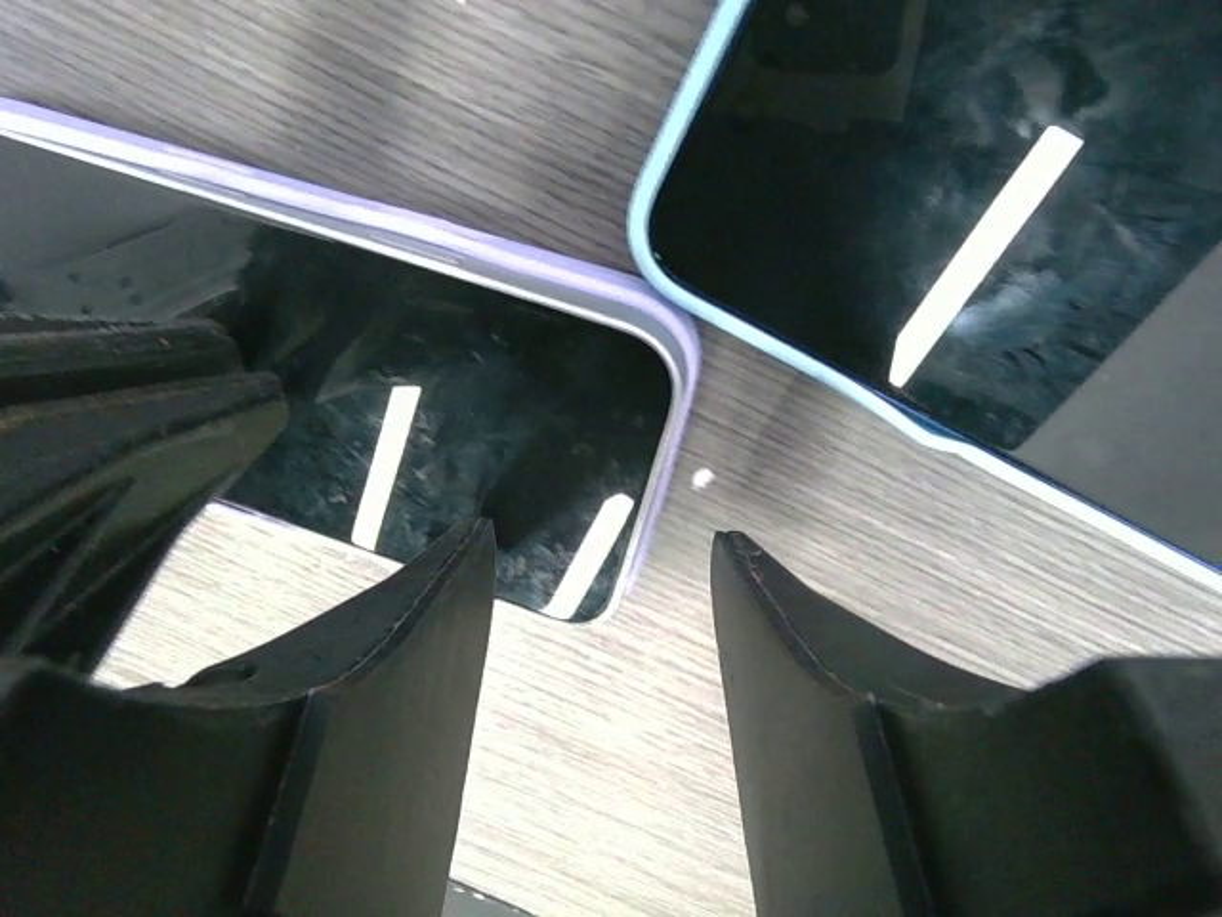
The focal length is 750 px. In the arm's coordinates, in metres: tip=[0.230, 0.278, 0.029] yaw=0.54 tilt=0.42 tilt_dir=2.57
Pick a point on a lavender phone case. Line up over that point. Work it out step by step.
Lavender phone case: at (596, 295)
Where the gripper would land: (599, 548)
Error right in the picture ~ -0.001 m
Error up in the picture ~ 0.051 m
Picture right, in the arm's axes = (cos(yaw), sin(yaw)) = (cos(0.54), sin(0.54)) = (0.858, 0.514)
Picture up, in the arm's axes = (-sin(yaw), cos(yaw)) = (-0.514, 0.858)
Move = error right * picture right + error up * picture up = -0.001 * (0.858, 0.514) + 0.051 * (-0.514, 0.858) = (-0.027, 0.043) m
New position = tip + move = (0.230, 0.278) + (-0.027, 0.043) = (0.203, 0.321) m
Distance to move = sqrt((-0.027)**2 + 0.043**2) = 0.051 m
Lined up to begin with (within 0.02 m)? 0.051 >= 0.02, so no
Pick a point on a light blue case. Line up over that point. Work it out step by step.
Light blue case: at (860, 396)
Where the gripper would land: (599, 548)
Error right in the picture ~ 0.045 m
Error up in the picture ~ 0.036 m
Picture right, in the arm's axes = (cos(yaw), sin(yaw)) = (cos(0.54), sin(0.54)) = (0.858, 0.514)
Picture up, in the arm's axes = (-sin(yaw), cos(yaw)) = (-0.514, 0.858)
Move = error right * picture right + error up * picture up = 0.045 * (0.858, 0.514) + 0.036 * (-0.514, 0.858) = (0.020, 0.054) m
New position = tip + move = (0.230, 0.278) + (0.020, 0.054) = (0.250, 0.332) m
Distance to move = sqrt(0.020**2 + 0.054**2) = 0.058 m
Lined up to begin with (within 0.02 m)? 0.058 >= 0.02, so no
